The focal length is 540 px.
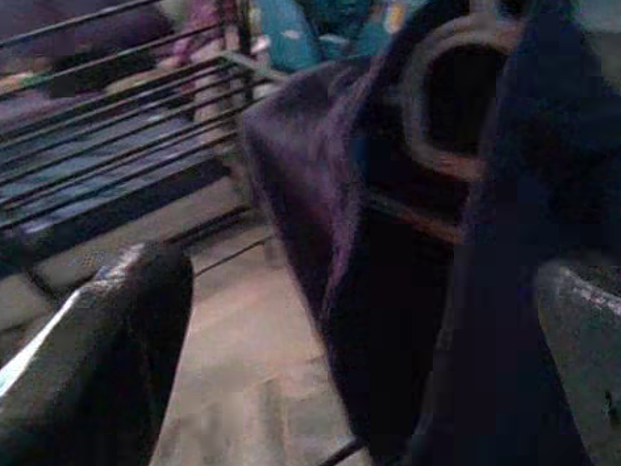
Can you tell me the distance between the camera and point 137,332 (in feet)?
0.23

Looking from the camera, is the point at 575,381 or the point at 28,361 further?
the point at 575,381

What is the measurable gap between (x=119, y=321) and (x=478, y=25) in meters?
0.15

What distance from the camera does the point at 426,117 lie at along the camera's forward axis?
0.648 ft

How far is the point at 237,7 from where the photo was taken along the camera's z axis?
0.93 metres

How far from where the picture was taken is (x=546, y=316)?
0.312 feet

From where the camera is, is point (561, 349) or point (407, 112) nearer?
point (561, 349)

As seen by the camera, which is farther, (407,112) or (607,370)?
(407,112)

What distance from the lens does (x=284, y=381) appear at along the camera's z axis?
0.97 metres

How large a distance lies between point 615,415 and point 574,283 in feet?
0.07

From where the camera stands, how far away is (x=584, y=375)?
0.271 feet

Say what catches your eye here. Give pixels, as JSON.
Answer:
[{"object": "pale hanger", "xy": [486, 8]}]

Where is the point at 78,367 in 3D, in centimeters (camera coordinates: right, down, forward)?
(-2.6, 1.5, 6.1)

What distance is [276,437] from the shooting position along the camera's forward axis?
2.931 feet

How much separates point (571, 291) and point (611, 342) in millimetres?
13

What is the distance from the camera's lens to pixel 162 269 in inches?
3.30

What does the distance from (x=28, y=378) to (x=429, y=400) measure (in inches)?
6.41

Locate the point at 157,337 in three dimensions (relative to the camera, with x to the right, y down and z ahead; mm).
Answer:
(-22, 15, 79)
